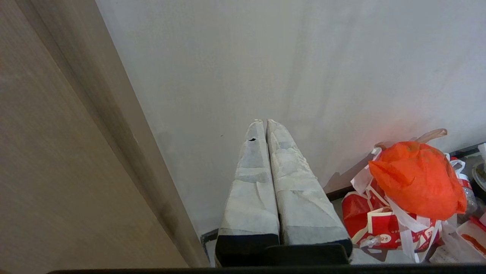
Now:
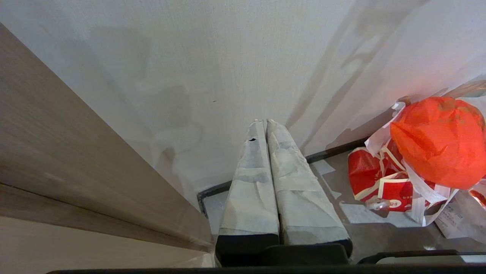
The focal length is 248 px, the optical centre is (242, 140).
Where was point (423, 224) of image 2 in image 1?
[417, 261]
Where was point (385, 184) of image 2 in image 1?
[372, 218]
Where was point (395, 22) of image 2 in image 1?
[351, 79]
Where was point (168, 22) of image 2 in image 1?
[195, 73]
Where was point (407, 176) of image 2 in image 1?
[391, 210]
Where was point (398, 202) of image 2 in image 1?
[388, 237]
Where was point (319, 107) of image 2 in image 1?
[306, 148]
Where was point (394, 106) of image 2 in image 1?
[373, 151]
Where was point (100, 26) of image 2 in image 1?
[153, 74]
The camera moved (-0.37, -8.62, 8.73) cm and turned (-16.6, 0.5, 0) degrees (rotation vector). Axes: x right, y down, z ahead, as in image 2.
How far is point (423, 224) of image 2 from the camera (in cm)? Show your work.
Match in image 1: (417, 261)
Lens distortion: small
With the camera's turn undone = (417, 261) rotated by (16.6, -0.5, 0) degrees = (398, 181)
Disparity in y = 181 − 224 = -43 px
Pixels from centre = 181 − 140 = 41 px
Depth = (focal length × move down − pixels from centre × move ahead) / disparity = (248 × (-8.62) − 41 × 8.73) / (-43) = (-2137.76 − 357.93) / (-43) = -2495.69 / (-43) = 58.0 cm
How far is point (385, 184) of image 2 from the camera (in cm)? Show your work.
Match in image 1: (372, 218)
Lens distortion: small
With the camera's turn undone = (372, 218) rotated by (16.6, -0.5, 0) degrees = (363, 144)
Disparity in y = 144 − 184 = -40 px
Pixels from centre = 144 − 140 = 4 px
Depth = (focal length × move down − pixels from centre × move ahead) / disparity = (248 × (-8.62) − 4 × 8.73) / (-40) = (-2137.76 − 34.92) / (-40) = -2172.68 / (-40) = 54.3 cm
